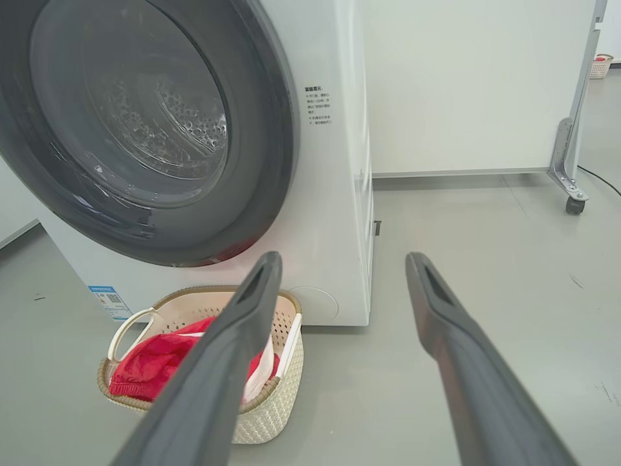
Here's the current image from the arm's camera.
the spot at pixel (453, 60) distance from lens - 82 cm.
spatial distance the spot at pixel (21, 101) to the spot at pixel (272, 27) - 39 cm.
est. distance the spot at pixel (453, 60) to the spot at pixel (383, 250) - 54 cm.
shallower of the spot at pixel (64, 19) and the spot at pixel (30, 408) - The spot at pixel (64, 19).
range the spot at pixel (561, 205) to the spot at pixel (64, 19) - 116 cm.
